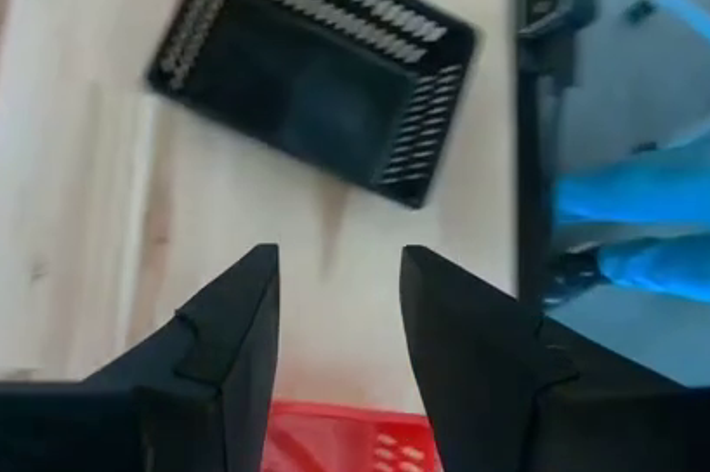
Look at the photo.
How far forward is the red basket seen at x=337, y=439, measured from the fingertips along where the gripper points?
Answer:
14.1 centimeters
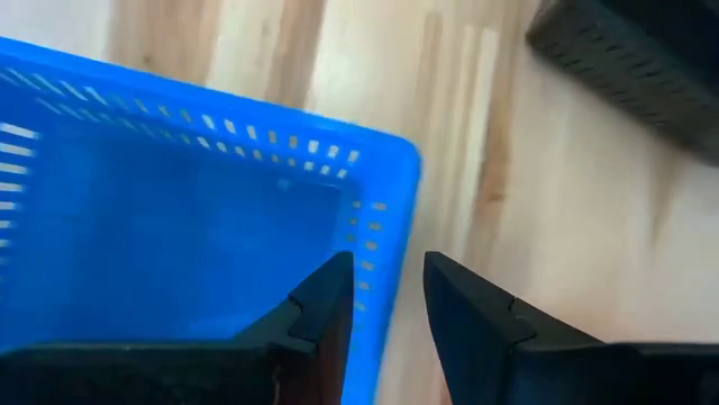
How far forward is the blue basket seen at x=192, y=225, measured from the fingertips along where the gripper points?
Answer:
5.1 centimeters
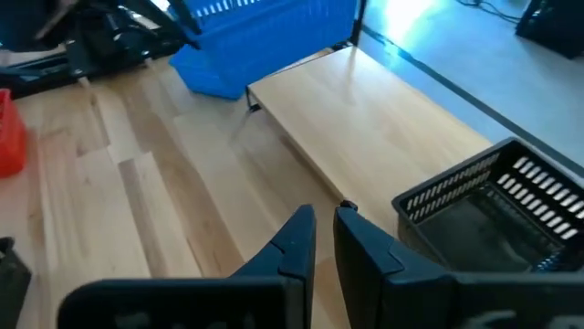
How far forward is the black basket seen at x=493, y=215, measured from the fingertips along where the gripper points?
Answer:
16.3 centimeters
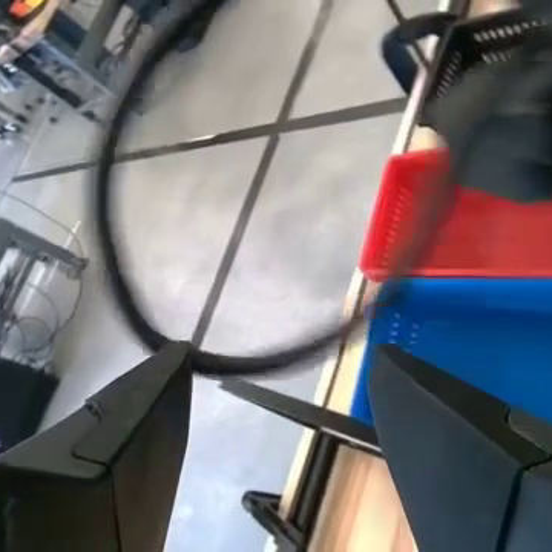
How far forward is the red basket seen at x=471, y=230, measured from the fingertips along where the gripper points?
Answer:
33.0 centimeters
